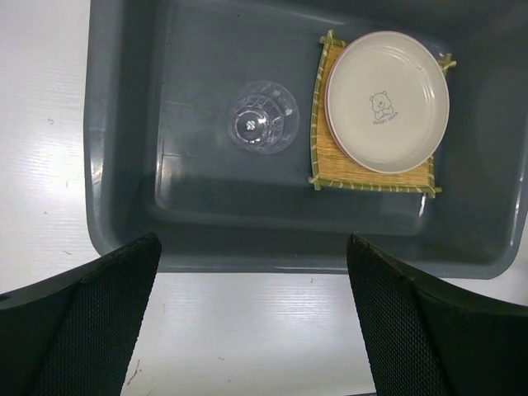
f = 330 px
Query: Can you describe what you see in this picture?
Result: A grey plastic bin on a white surface holds a clear glass and a white plate with a small animal drawing, resting on a yellow woven mat, with two dark gripper fingers at the bottom.
Query: What's the lateral misalignment of the plastic bin located at (124,166) relative to the jaws? Give it in inches. Roughly is fine.
Result: Left by 5 inches.
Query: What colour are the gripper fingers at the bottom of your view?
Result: The gripper fingers are black.
Query: fingers to the cream-white plate located at (388,99) how far
Give it in inches. Roughly is fine.
Result: Approximately 16 inches.
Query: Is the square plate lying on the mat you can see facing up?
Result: The plate is round, not square.
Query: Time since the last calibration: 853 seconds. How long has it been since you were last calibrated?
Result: It has been 853 seconds since the last calibration.
